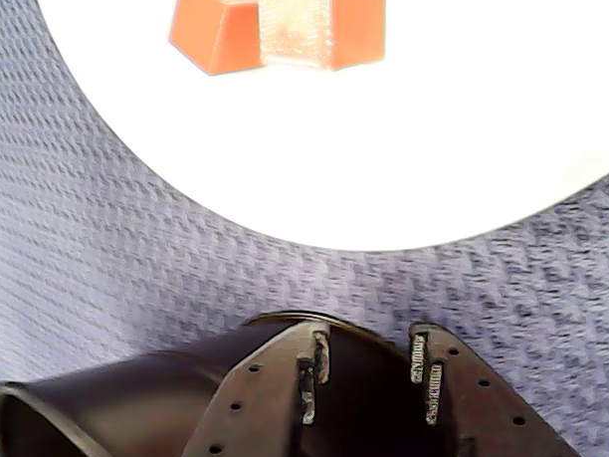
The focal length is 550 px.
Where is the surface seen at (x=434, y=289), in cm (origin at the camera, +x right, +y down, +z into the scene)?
(3.5, 1.6, 14.5)

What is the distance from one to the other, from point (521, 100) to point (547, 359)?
0.067 m

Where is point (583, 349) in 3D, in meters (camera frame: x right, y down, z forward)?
(0.069, 0.031, 0.118)

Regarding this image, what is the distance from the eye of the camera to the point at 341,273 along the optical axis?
0.541ft

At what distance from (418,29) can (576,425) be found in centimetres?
11.2

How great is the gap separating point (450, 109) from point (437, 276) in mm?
46

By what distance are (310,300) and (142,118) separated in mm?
83

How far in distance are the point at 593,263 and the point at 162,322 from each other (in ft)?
0.579

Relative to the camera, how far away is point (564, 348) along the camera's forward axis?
0.122 m

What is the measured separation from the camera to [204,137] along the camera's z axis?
0.540 feet

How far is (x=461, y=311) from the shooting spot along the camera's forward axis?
0.140m

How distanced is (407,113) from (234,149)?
0.180 feet

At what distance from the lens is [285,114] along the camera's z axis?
0.498 feet

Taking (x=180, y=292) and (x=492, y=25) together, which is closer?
(x=492, y=25)

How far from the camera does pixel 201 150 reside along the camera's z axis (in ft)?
0.541

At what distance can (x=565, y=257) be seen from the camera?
116mm

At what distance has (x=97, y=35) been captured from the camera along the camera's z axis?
0.179 m

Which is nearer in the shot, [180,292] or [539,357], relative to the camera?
[539,357]

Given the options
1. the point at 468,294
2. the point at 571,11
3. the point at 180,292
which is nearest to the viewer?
the point at 571,11

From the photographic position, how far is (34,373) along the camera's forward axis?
1.116 ft

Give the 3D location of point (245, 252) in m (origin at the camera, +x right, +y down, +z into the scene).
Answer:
(-0.020, 0.008, 0.188)

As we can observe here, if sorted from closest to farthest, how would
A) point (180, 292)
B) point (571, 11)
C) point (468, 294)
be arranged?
1. point (571, 11)
2. point (468, 294)
3. point (180, 292)
